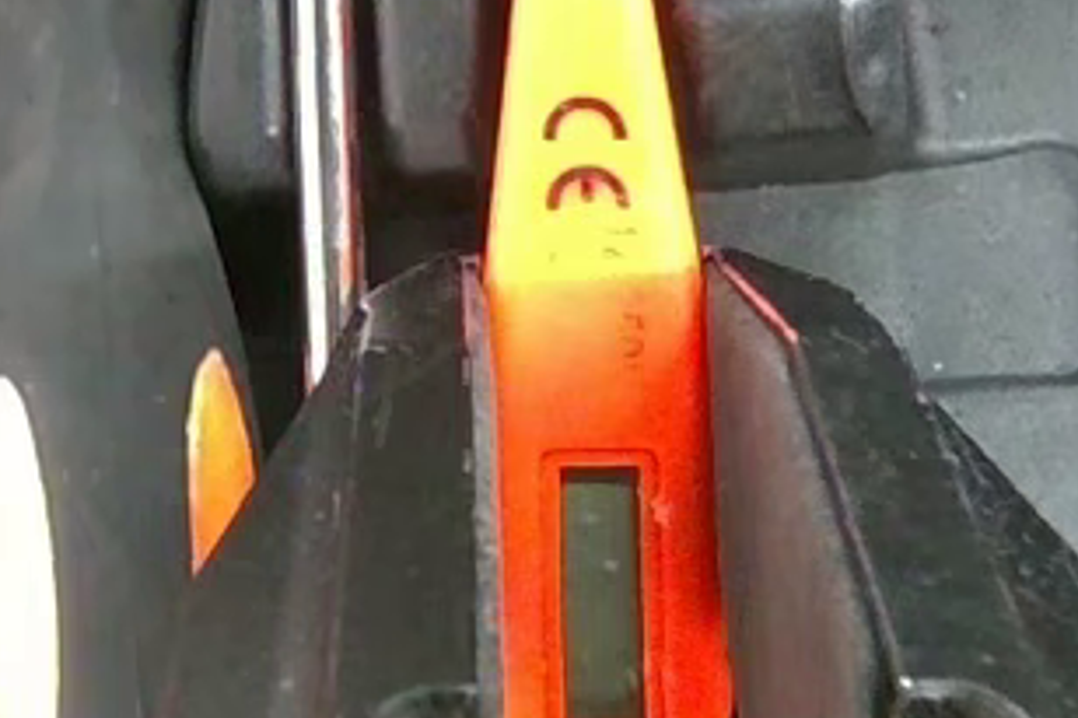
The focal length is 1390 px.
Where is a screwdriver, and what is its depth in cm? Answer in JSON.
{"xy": [75, 474], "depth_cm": 10.3}
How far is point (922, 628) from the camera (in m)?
0.063
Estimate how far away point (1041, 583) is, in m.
0.067
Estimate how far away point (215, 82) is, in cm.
11.0
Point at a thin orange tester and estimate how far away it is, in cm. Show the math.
Pixel: (589, 439)
Endpoints: (488, 285), (701, 284)
Size in the image = √((701 - 488)² + (285 - 284)²) = 213 px
Physical size ≈ 1.5 cm
Depth = focal length · physical size / size in the image = 1390 · 1.5 / 213 = 9.8 cm
